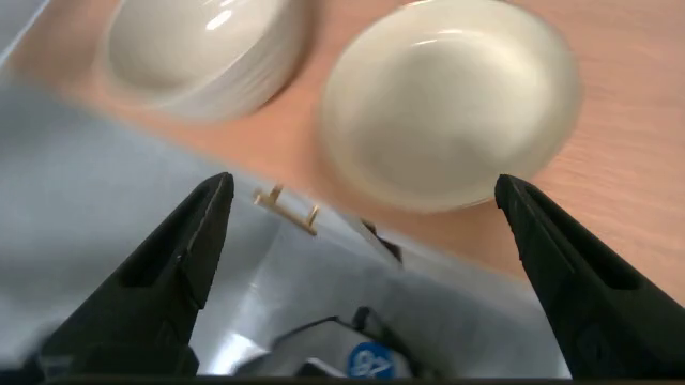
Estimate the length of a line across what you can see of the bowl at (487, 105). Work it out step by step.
True size ~ 15.9 cm
Edge pixels: (321, 105), (579, 105)
Size in pixels = 579 - 321 = 258 px
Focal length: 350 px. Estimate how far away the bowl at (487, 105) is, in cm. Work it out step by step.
Depth = focal length * true size / size in pixels = 350 * 15.9 / 258 = 21.6 cm
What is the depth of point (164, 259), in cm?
8.4
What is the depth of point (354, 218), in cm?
25.1
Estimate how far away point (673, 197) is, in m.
0.18
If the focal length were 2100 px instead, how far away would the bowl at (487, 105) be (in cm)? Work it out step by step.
Depth = focal length * true size / size in pixels = 2100 * 15.9 / 258 = 129.4 cm
